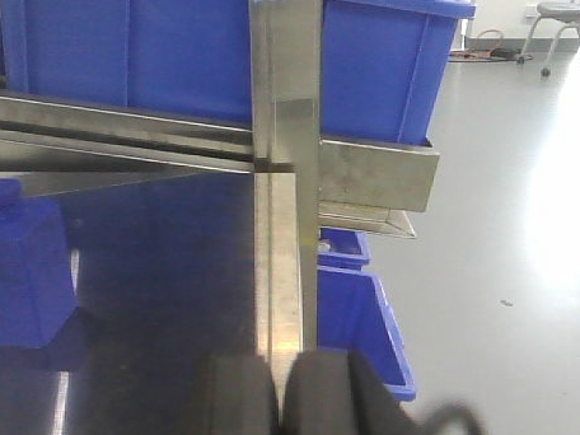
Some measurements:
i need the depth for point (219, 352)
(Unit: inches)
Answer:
approximately 13.6 in
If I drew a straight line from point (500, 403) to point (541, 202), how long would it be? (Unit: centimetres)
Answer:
approximately 112.6 cm
